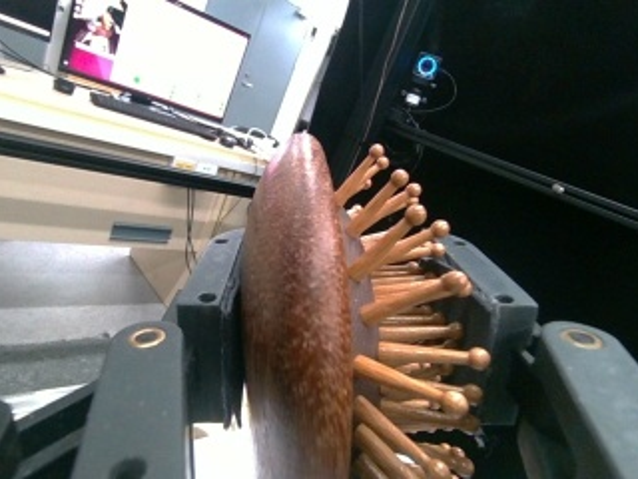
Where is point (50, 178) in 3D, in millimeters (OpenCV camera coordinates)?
(-764, -173, 1181)

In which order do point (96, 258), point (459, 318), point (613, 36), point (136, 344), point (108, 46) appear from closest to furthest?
1. point (136, 344)
2. point (459, 318)
3. point (613, 36)
4. point (108, 46)
5. point (96, 258)

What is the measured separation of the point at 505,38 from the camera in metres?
1.26

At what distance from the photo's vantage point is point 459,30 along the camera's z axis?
4.424 ft

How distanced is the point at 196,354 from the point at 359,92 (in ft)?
4.55

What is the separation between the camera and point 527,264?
1209 mm

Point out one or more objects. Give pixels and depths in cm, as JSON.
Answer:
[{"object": "monitor", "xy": [158, 50], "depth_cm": 149.7}]

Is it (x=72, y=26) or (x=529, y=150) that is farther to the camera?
(x=72, y=26)

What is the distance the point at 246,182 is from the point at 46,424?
1.23 metres

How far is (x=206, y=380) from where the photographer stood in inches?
3.15

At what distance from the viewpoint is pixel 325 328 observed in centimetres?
6.8

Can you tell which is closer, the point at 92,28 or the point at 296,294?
the point at 296,294

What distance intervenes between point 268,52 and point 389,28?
12.382ft

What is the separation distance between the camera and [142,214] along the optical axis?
4.635 feet

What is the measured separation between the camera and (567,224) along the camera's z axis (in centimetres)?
113.0

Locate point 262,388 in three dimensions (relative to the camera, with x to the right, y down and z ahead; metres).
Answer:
(-0.010, 0.025, 0.072)

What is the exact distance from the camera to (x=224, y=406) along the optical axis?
0.08 m

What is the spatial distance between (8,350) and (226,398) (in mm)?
1483
